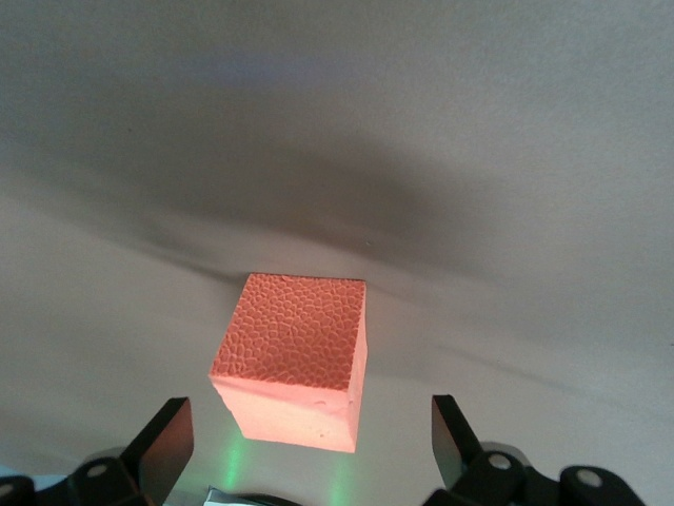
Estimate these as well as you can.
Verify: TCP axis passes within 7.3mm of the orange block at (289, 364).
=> No.
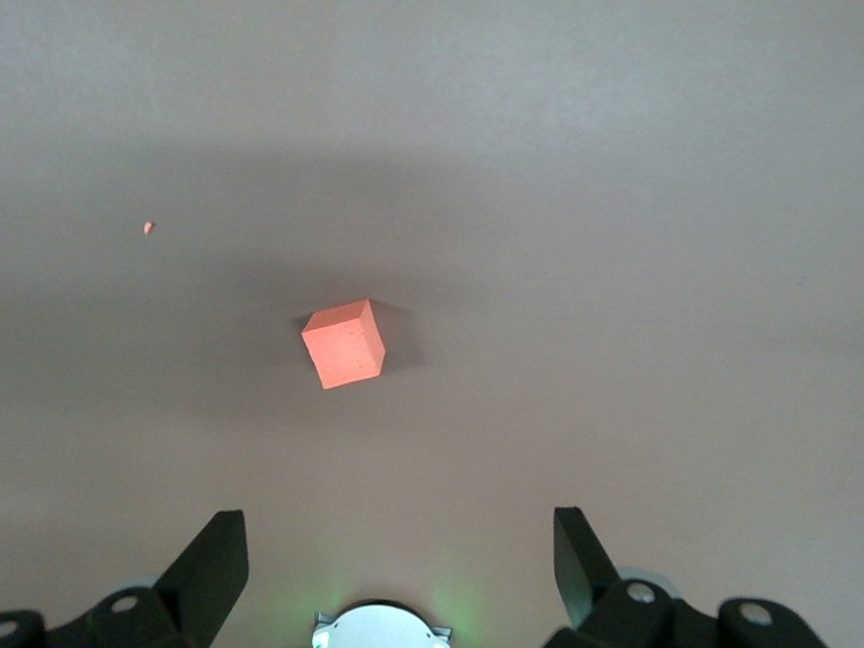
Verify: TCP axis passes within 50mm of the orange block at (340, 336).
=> No.
